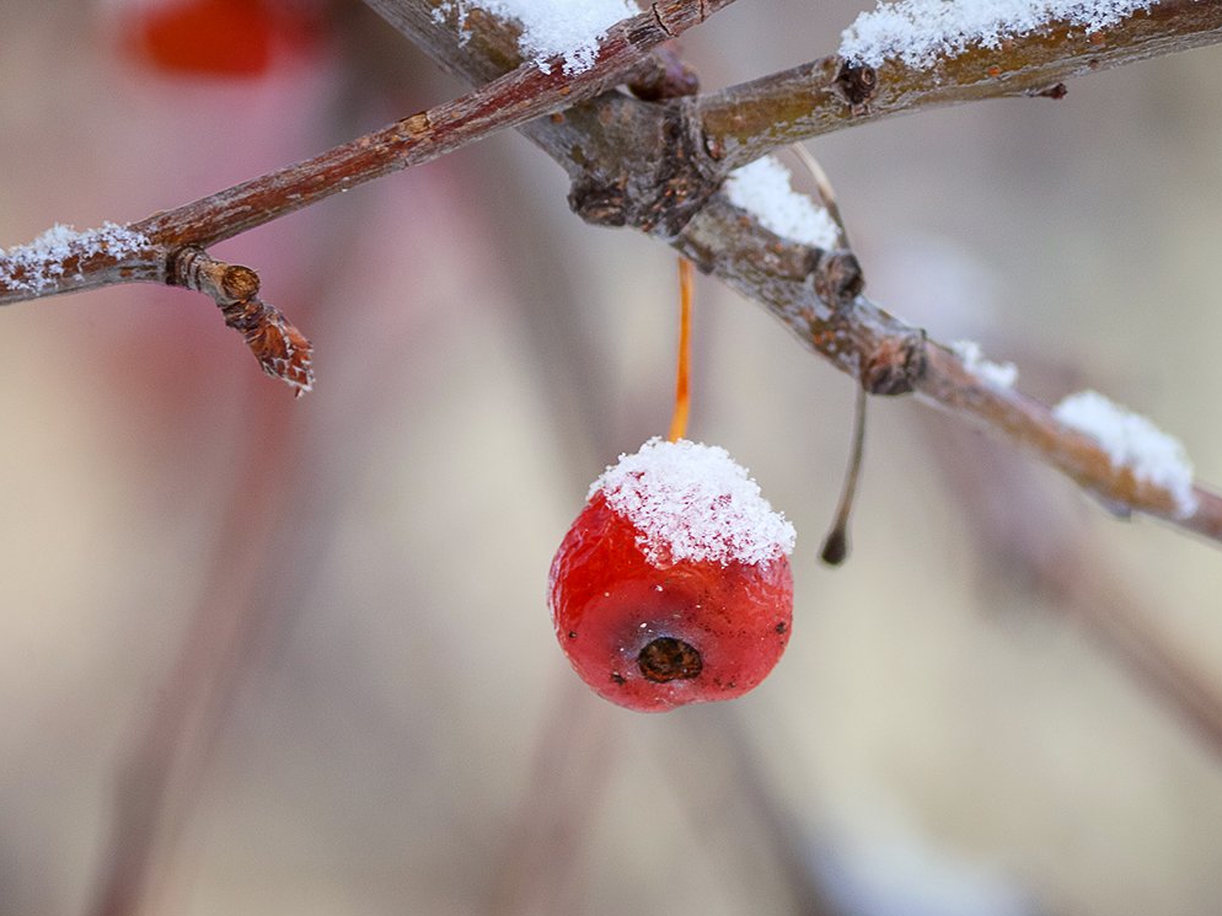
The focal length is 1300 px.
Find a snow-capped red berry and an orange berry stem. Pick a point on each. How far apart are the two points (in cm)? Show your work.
Snow-capped red berry: pixel (673, 579), depth ≈ 5.3 cm
Orange berry stem: pixel (682, 354), depth ≈ 6.1 cm
Gap in the image plane ≈ 1.0 cm
Depth gap = 6.1 - 5.3 = 0.8 cm
Total distance = √(gap in the image plane² + depth gap²) = √(1.0² + 0.8²) = 1.3 cm
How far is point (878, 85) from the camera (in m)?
0.051
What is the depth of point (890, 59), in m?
0.051
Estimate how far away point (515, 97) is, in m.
0.048
